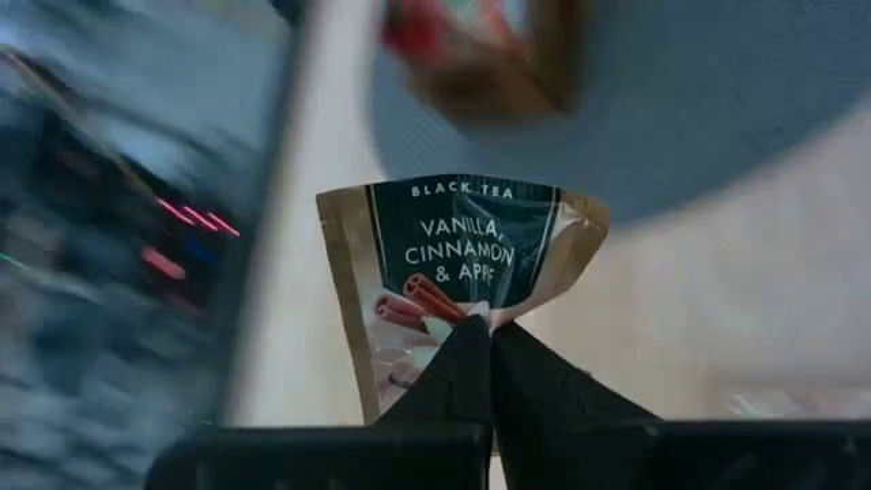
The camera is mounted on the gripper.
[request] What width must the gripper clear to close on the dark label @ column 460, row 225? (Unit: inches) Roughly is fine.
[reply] 1 inch
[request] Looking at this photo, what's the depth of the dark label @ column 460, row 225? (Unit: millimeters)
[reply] 102 millimeters
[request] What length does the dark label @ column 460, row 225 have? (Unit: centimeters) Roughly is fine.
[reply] 4 centimeters
